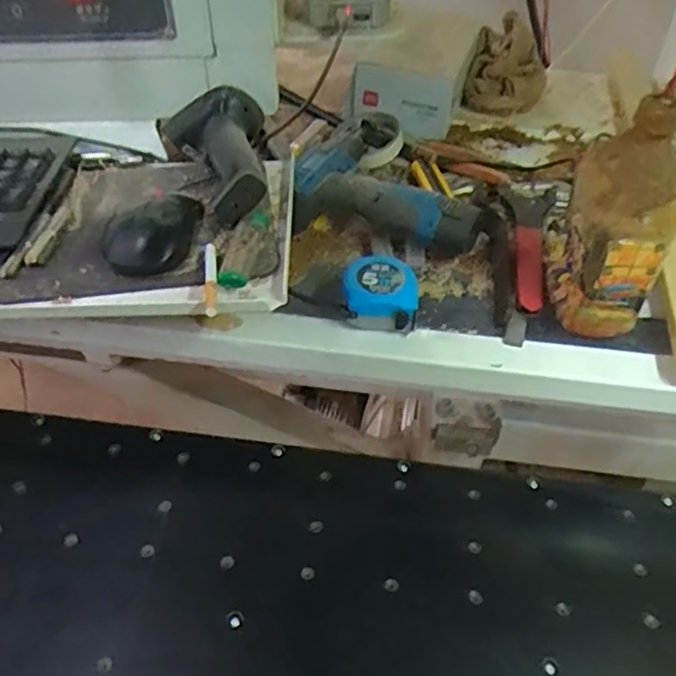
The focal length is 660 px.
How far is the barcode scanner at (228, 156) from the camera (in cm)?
56.8
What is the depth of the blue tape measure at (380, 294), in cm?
59.1
